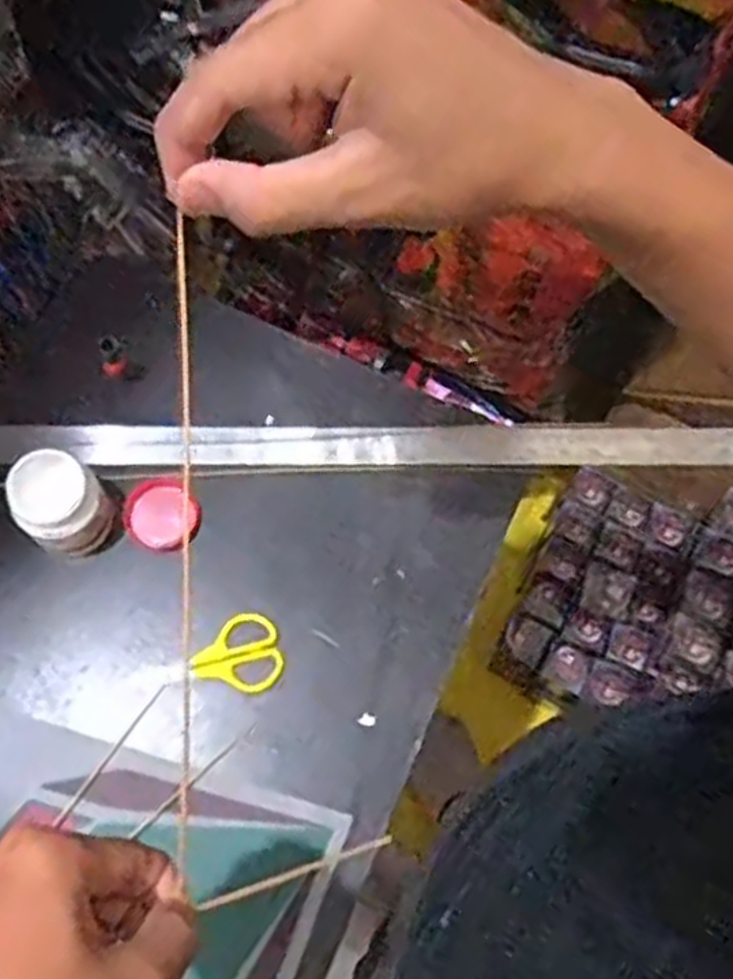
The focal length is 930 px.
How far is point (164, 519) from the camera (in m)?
0.680
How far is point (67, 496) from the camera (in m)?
0.615
